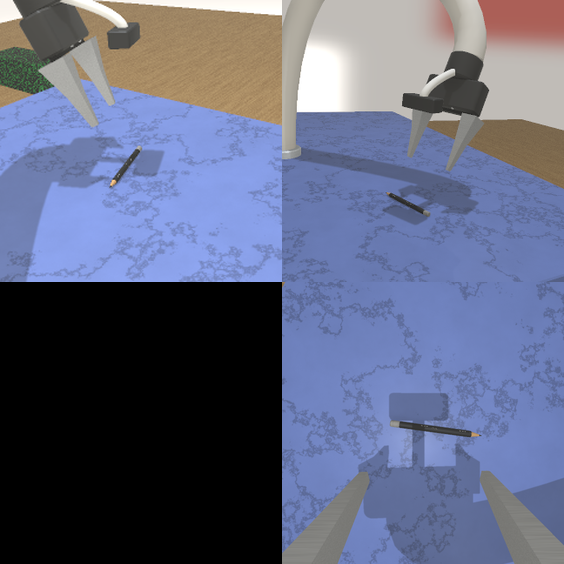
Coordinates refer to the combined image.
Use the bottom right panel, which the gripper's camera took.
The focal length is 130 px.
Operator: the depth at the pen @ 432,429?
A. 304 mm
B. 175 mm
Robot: B
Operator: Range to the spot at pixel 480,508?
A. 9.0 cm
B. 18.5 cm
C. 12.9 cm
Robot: B
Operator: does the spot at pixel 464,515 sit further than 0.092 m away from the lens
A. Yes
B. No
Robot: A
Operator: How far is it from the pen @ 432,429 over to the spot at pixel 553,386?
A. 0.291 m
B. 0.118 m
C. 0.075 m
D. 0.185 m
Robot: D
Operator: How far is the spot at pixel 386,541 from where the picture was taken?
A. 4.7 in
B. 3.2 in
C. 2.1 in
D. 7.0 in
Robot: D
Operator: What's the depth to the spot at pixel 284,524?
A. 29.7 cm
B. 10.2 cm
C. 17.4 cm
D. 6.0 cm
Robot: C
